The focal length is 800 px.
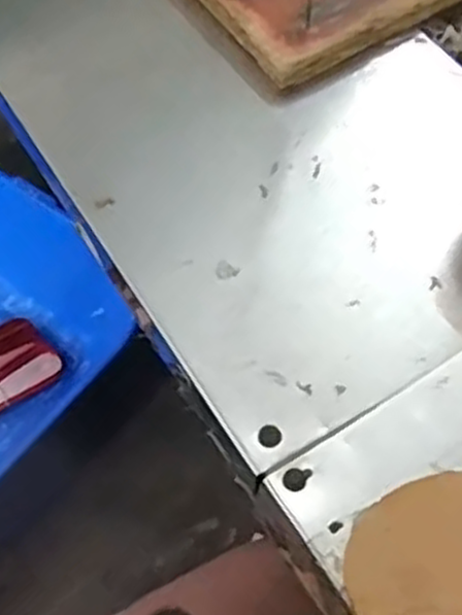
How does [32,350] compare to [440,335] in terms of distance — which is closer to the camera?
[440,335]

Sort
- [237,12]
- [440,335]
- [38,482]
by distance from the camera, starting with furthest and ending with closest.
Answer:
[38,482] > [237,12] > [440,335]

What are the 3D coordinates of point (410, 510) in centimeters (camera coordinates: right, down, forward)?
(7.6, 8.6, 34.0)

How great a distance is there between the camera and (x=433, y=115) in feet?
1.473

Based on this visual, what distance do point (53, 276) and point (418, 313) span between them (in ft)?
2.918

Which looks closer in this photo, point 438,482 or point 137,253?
point 438,482

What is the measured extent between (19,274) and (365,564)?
0.996 metres

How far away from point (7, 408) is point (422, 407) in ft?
2.821

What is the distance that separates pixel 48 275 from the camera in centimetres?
120.6

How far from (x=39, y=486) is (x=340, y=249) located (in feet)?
2.561

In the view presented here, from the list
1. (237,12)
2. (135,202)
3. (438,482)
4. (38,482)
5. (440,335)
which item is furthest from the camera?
(38,482)

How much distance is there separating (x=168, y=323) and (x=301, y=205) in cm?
9.7

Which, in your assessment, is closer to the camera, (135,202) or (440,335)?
(440,335)

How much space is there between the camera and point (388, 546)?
0.333m

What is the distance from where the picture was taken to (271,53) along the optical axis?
0.453 metres

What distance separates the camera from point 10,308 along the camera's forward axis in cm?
123.3

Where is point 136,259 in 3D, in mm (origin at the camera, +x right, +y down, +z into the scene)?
(-48, -25, 411)

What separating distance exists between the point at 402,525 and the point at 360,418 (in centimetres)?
5.1

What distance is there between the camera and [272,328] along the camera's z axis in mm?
388

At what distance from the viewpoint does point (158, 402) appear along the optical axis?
3.595 ft

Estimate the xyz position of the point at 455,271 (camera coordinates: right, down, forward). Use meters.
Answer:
(0.113, -0.018, 0.401)

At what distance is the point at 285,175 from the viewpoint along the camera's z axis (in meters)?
0.431

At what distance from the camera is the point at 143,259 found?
1.348ft
